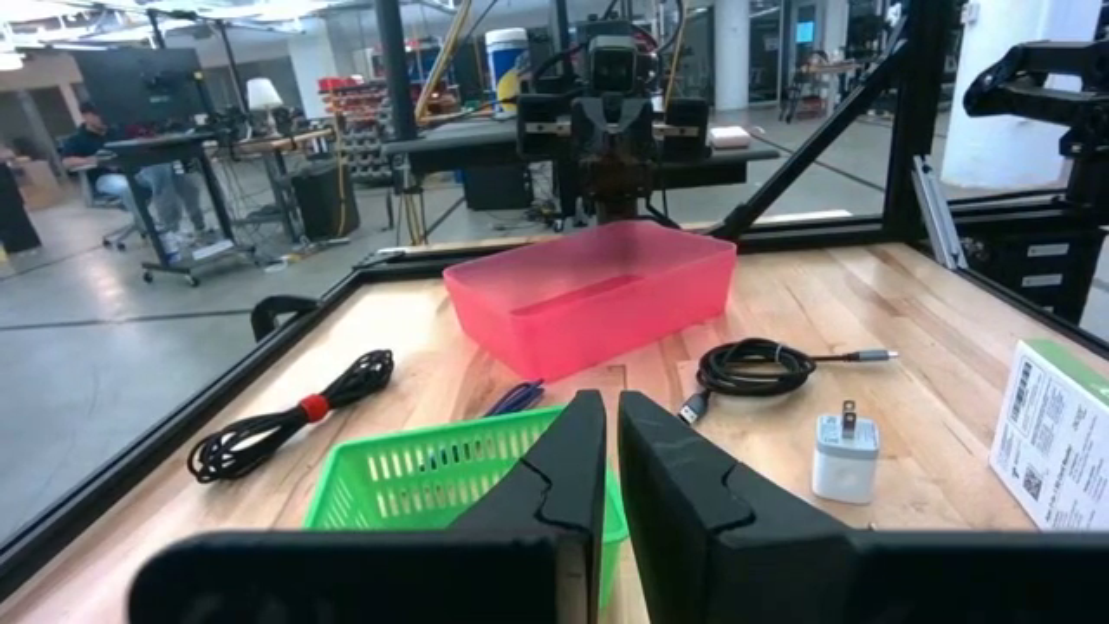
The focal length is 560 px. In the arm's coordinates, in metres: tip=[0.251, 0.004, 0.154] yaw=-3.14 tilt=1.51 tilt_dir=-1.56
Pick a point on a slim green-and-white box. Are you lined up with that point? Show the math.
Slim green-and-white box: at (1049, 453)
Going straight down, the gripper lands: below the picture
Gap right in the picture ≈ 0.225 m
Gap up in the picture ≈ 0.139 m
Picture right, in the arm's axes = (cos(yaw), sin(yaw)) = (cos(-3.14), sin(-3.14)) = (-1.000, -0.002)
Picture up, in the arm's axes = (-sin(yaw), cos(yaw)) = (0.002, -1.000)
Move = gap right * picture right + gap up * picture up = 0.225 * (-1.000, -0.002) + 0.139 * (0.002, -1.000) = (-0.225, -0.139) m
Goal = tip + move = (0.251, 0.004) + (-0.225, -0.139) = (0.026, -0.135) m
Distance to move = sqrt((-0.225)^2 + (-0.139)^2) = 0.264 m
Lined up (within 0.02 m)? 0.264 >= 0.02, so no
